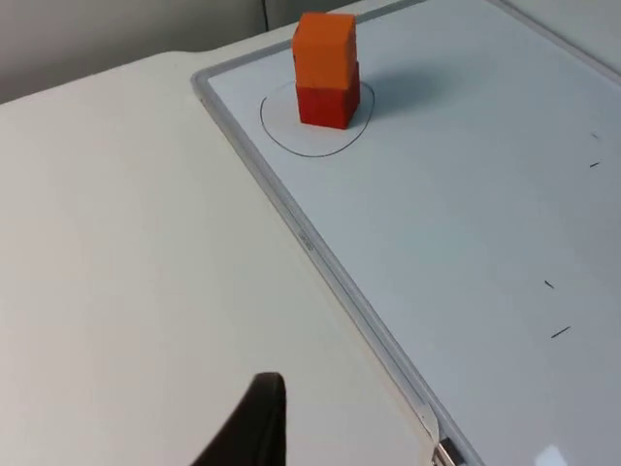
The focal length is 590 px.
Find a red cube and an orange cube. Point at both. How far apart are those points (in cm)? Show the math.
Red cube: at (326, 105), depth: about 58.6 cm
Orange cube: at (326, 49), depth: about 53.5 cm
Gap across the image: about 3.8 cm
Depth gap = 58.6 - 53.5 = 5.1 cm
Total distance = sqrt(gap across the image^2 + depth gap^2) = sqrt(3.8^2 + 5.1^2) = 6.4 cm
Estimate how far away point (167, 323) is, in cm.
47.6
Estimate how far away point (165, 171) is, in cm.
59.7
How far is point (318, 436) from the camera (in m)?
0.406
